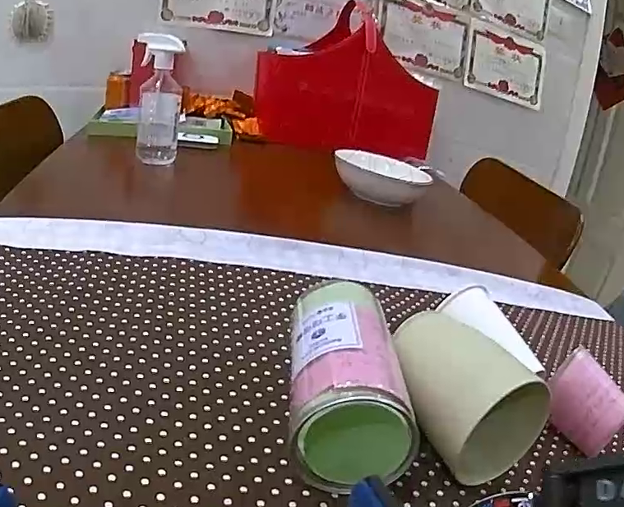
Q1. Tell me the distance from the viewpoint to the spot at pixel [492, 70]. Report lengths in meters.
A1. That's 1.360 m.

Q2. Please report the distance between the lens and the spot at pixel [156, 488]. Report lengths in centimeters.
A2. Depth: 22.5 cm.

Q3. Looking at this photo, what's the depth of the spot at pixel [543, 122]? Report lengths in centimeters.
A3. The depth is 146.2 cm.

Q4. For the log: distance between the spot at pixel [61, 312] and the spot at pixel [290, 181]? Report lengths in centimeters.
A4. The distance is about 52.7 cm.

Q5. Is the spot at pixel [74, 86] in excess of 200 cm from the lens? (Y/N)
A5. N

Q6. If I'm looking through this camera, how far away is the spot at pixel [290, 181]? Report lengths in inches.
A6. I'd estimate 32.4 in.

